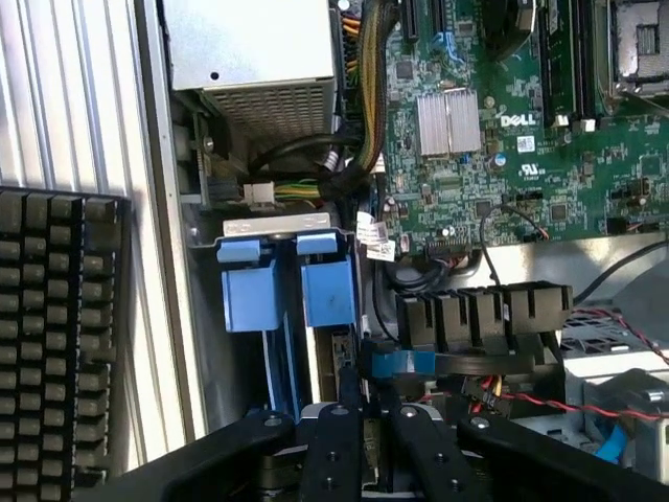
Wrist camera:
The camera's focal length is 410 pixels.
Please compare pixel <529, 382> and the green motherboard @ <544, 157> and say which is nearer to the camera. pixel <529, 382>
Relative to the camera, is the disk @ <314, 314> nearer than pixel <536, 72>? yes
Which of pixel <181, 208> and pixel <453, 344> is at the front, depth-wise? pixel <181, 208>
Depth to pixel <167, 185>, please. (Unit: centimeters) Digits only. 15.6
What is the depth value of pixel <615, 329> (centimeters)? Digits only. 28.2
